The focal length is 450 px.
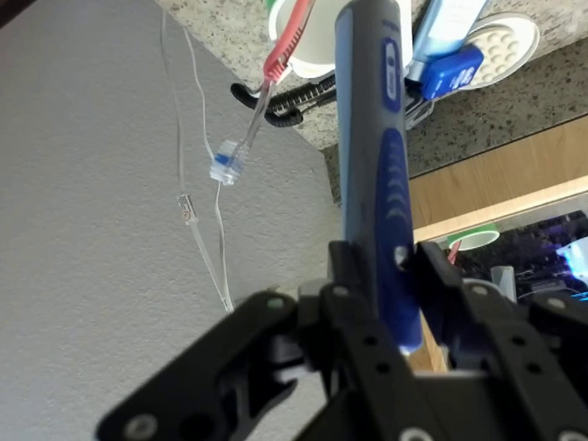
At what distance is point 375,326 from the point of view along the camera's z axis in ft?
0.336

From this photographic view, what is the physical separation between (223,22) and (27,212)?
705 millimetres

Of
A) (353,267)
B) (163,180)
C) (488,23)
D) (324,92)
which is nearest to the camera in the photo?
(353,267)

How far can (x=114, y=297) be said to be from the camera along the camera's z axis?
2.243 feet

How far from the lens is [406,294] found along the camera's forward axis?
14.9 centimetres

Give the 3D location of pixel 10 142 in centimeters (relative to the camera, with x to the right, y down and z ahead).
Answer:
(-62.1, -17.1, 99.5)

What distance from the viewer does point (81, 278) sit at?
2.418ft

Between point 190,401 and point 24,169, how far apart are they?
1.006 meters

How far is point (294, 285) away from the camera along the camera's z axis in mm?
536

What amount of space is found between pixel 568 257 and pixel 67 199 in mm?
1221

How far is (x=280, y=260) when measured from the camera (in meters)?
0.556

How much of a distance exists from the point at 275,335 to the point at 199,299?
20.30 inches

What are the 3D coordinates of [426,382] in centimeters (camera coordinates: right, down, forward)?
(2.8, 3.4, 9.3)

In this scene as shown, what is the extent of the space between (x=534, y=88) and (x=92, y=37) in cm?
87.3

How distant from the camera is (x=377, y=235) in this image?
154 mm

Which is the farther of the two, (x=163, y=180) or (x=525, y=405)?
(x=163, y=180)

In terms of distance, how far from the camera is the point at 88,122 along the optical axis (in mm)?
865

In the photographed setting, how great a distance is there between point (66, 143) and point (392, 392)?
3.086 ft

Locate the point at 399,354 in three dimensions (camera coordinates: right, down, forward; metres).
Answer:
(0.022, 0.028, 0.093)

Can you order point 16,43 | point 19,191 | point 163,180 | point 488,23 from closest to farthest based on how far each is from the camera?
point 488,23 → point 163,180 → point 19,191 → point 16,43

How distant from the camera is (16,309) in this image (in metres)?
0.799

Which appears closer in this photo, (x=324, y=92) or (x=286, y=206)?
(x=324, y=92)

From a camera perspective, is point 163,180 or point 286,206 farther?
point 163,180
